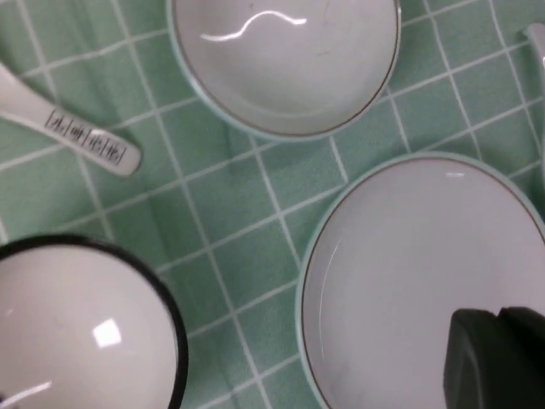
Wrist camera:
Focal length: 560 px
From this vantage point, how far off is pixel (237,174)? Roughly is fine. About 13 inches.
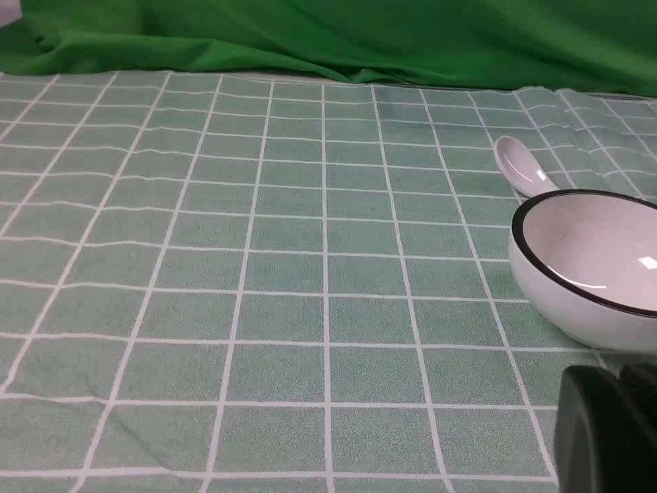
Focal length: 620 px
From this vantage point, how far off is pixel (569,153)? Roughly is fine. About 20 inches.
